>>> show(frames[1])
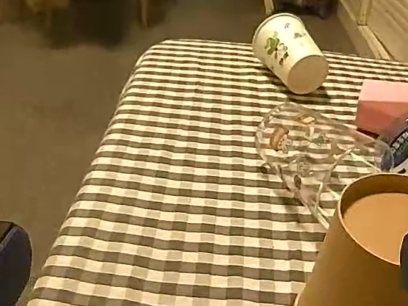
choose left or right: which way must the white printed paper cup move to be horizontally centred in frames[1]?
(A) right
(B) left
B
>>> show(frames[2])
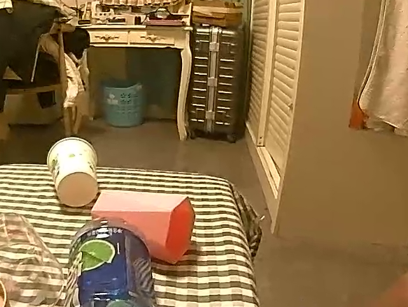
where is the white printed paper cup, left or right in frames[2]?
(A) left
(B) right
A
